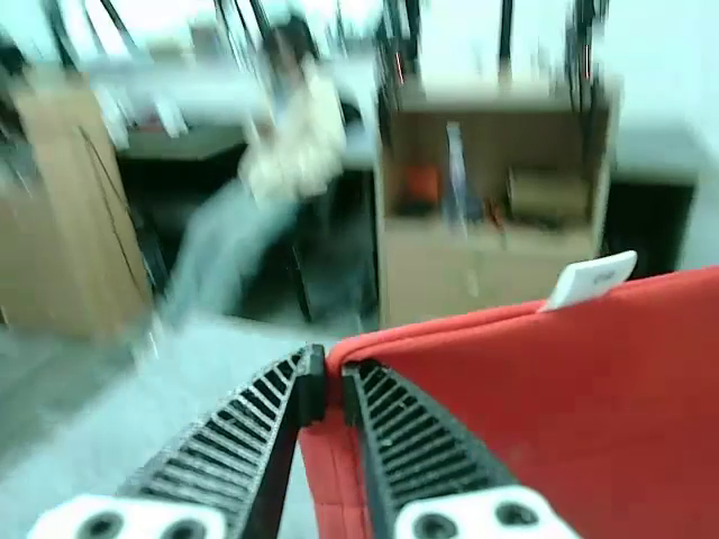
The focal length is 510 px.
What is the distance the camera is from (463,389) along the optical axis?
0.146 metres

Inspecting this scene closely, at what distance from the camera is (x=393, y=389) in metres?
0.108

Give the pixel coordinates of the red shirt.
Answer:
(539, 405)

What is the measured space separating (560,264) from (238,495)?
1.271 meters

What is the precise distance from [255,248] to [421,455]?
5.899ft

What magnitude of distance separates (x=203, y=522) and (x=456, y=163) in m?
1.421

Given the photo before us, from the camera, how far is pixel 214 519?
0.237ft

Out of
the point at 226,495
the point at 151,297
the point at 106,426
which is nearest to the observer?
the point at 226,495

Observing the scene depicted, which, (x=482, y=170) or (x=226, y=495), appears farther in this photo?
(x=482, y=170)

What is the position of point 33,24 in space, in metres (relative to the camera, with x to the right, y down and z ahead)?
(-1.350, -1.033, 2.191)

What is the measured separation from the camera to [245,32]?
2149 mm

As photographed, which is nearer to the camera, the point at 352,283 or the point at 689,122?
the point at 689,122

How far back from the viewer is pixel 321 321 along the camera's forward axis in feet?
6.527

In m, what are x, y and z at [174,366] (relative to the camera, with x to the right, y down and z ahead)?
(-0.223, 0.132, 0.662)

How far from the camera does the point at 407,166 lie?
1.469m

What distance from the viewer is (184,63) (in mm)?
2309

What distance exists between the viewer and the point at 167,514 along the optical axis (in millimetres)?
72

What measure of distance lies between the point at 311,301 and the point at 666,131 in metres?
1.382
